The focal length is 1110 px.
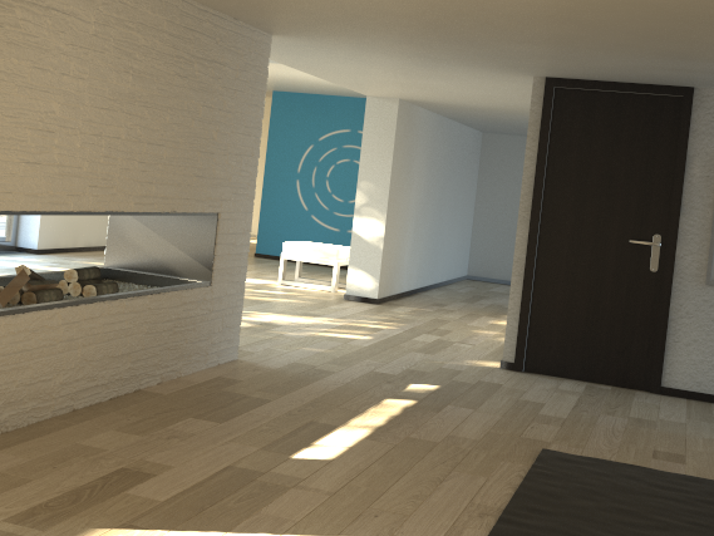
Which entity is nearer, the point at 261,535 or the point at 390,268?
the point at 261,535

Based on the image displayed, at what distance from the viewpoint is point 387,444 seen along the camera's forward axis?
4990 mm

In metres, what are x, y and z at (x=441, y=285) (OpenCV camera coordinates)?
(0.98, 0.20, 13.31)

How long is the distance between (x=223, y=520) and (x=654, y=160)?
4.53 m

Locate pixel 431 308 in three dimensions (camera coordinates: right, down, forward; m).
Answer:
(0.70, 0.38, 10.84)

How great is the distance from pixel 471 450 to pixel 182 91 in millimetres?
2215

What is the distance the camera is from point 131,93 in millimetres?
4989

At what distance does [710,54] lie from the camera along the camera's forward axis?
562cm

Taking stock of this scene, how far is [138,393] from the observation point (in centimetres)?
540

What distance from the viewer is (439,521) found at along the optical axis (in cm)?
396

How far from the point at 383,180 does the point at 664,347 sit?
391 centimetres

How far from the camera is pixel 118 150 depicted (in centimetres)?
495

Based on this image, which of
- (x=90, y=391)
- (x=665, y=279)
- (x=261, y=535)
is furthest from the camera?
(x=665, y=279)

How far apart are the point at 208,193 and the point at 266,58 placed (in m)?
1.05

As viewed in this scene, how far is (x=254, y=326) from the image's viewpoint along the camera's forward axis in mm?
8142

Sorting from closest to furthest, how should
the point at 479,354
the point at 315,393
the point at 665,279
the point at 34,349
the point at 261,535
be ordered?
the point at 261,535
the point at 34,349
the point at 315,393
the point at 665,279
the point at 479,354

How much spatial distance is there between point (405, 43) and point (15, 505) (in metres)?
3.72

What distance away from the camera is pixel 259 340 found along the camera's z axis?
7.52m

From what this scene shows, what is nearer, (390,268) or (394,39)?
(394,39)

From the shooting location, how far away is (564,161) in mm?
7399

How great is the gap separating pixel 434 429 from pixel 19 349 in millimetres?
2047

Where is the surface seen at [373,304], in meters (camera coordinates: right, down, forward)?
(0.15, 0.34, 10.57)
